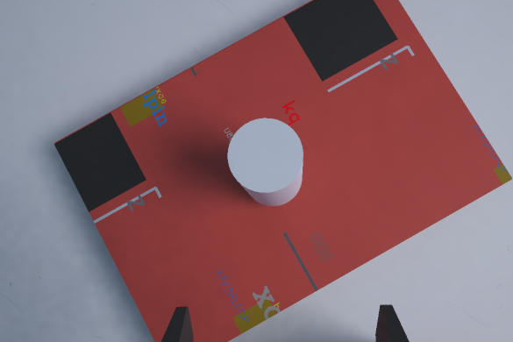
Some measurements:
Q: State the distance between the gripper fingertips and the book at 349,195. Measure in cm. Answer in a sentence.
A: The book at 349,195 sits 11.8 cm from the gripper's fingertips.
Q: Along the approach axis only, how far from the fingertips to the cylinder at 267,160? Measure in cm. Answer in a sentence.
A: Along the gripper's pointing direction, the cylinder at 267,160 lies ahead of the fingertips by 7.0 cm.
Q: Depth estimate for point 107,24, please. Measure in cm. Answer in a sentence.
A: The estimated depth of point 107,24 from the camera is 27.5 cm.
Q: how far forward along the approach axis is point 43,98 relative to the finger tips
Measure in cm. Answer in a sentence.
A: Along where the gripper points, the separation between its tips and point 43,98 is 16.8 cm.
